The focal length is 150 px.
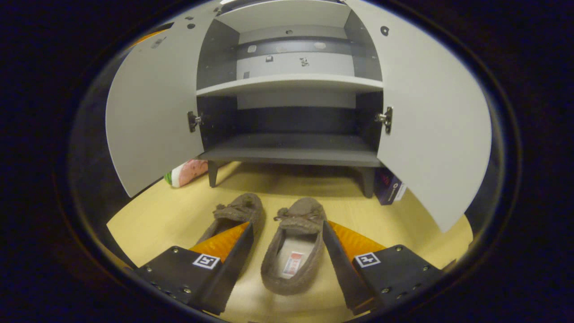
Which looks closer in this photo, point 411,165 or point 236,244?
point 236,244

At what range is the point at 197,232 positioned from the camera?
24.2 centimetres

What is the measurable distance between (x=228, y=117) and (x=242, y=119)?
8.8 centimetres

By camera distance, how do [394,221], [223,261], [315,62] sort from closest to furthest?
[223,261], [394,221], [315,62]

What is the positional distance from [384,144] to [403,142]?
0.065 meters

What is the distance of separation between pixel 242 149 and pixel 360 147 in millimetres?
322

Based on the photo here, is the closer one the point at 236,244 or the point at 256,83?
the point at 236,244

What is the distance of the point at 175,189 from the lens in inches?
15.26

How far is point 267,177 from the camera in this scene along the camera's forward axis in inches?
17.91

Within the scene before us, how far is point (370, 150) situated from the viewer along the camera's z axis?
0.331 meters

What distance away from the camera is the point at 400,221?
9.28 inches

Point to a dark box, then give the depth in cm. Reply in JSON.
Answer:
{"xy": [389, 188], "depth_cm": 27.1}

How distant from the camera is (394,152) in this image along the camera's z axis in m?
0.210

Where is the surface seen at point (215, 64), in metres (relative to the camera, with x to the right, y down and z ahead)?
(-0.248, -0.392, 0.329)

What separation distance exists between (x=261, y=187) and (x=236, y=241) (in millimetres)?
308

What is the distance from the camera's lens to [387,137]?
0.232 meters

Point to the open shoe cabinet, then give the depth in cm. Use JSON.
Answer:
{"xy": [291, 153], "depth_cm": 33.9}

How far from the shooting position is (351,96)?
1.477ft

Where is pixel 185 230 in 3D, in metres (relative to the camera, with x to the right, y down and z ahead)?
(-0.240, 0.175, 0.240)
